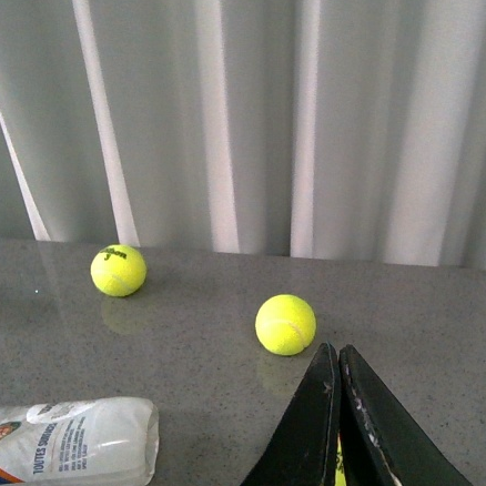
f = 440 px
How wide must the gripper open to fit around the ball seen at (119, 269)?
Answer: 0.067m
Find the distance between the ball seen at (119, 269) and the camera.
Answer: 0.561m
